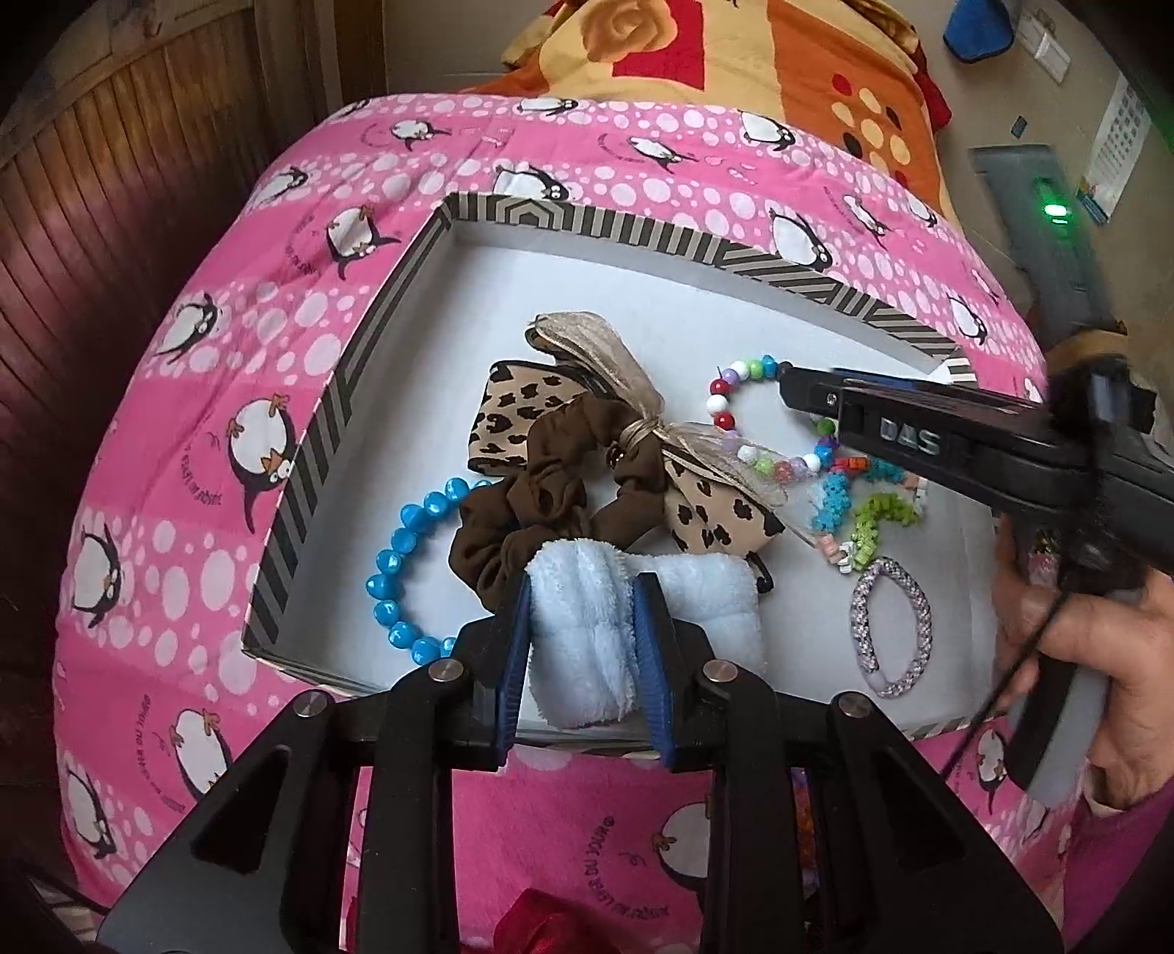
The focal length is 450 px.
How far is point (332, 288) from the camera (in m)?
0.197
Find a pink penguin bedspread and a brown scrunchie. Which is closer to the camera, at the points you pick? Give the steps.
Pink penguin bedspread: pixel (263, 303), depth: about 18.3 cm
Brown scrunchie: pixel (536, 505), depth: about 13.8 cm
Depths: 13.8 < 18.3
Closer: brown scrunchie
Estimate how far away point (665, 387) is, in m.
0.194
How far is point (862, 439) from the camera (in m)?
0.112
